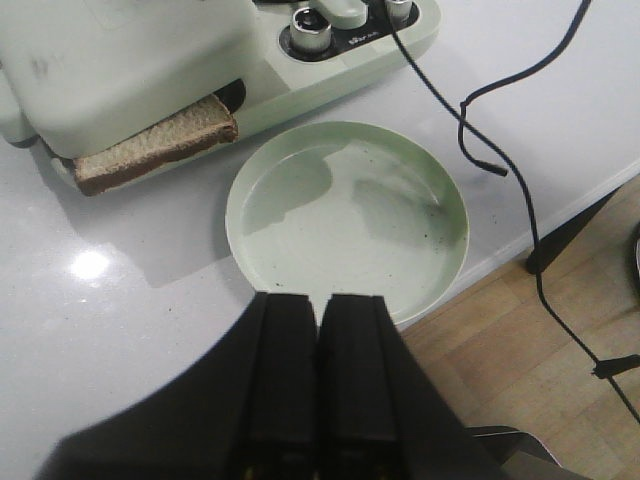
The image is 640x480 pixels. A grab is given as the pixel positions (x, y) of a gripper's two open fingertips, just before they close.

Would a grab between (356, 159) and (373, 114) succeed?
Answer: Yes

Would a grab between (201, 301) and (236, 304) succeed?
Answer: No

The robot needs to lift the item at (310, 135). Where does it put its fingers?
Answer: [[221, 184], [264, 193]]

